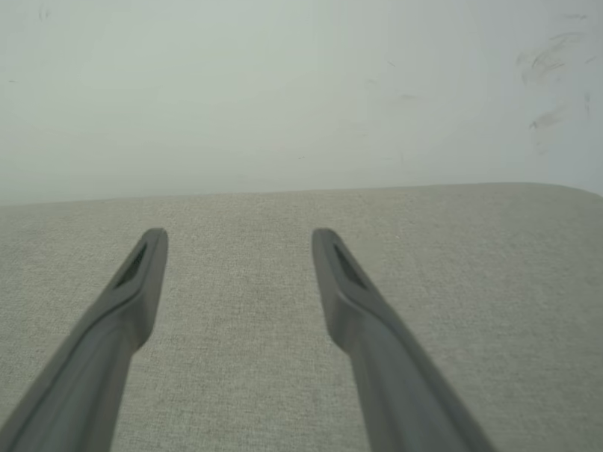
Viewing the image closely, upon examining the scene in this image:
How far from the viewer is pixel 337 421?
23.0cm

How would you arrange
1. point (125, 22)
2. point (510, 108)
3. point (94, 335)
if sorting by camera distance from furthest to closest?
point (510, 108), point (125, 22), point (94, 335)

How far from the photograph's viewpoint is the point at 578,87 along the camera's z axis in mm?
576

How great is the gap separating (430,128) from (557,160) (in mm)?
210

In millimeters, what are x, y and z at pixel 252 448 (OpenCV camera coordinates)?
(-29, 132, 214)

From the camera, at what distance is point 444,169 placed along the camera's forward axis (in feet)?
2.107

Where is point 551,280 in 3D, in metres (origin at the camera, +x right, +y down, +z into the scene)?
(0.203, 0.045, 0.334)

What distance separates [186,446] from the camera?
8.36 inches

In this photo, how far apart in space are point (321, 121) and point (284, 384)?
1.451 ft

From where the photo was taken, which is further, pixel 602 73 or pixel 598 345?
pixel 602 73

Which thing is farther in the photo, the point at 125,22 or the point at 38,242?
the point at 125,22

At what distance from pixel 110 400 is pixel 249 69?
555mm

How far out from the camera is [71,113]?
569mm

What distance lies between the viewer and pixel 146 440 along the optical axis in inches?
8.41

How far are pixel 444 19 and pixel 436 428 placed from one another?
1.907 ft

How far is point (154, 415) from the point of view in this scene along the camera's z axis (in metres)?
0.226

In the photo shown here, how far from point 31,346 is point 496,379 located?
344 mm

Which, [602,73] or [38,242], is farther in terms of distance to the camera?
[602,73]

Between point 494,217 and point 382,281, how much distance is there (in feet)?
0.553

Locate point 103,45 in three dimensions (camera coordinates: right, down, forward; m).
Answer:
(-0.304, -0.283, 0.514)

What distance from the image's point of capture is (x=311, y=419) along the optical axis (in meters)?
0.230

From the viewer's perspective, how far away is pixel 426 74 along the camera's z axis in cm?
56.0

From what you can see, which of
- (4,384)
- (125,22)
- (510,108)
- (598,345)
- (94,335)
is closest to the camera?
(94,335)
